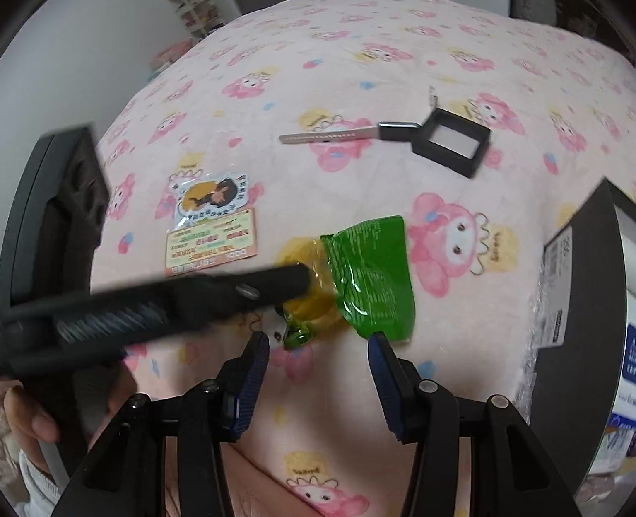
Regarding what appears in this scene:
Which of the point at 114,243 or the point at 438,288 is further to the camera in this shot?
the point at 114,243

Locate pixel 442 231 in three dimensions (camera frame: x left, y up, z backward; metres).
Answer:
(-0.102, 0.023, -0.191)

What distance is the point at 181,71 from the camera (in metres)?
0.515

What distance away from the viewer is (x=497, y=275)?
0.538 ft

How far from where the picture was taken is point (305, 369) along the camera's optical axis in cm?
18.1

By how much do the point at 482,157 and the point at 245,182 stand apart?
0.247 m

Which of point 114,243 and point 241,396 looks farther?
point 114,243

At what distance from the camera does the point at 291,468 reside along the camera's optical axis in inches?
6.23

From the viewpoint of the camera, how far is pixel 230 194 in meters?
0.256

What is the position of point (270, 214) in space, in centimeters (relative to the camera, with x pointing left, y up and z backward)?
(4.5, 4.2, -23.7)

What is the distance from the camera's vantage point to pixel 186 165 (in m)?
0.292

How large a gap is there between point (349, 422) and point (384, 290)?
10.2cm

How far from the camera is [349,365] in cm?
17.4

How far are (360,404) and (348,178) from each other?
0.196 m

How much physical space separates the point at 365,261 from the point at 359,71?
29.3 cm

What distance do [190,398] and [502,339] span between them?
197 millimetres

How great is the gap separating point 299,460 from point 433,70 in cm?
49.4

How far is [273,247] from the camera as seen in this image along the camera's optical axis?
8.76 inches

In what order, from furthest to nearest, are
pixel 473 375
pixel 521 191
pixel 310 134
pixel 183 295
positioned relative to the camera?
pixel 310 134 → pixel 521 191 → pixel 473 375 → pixel 183 295

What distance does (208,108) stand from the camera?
34.2 cm

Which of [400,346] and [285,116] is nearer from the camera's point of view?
[400,346]

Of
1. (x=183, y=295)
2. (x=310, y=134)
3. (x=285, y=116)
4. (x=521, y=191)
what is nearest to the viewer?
(x=183, y=295)

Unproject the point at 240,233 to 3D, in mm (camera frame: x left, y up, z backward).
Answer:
(74, 25, -235)
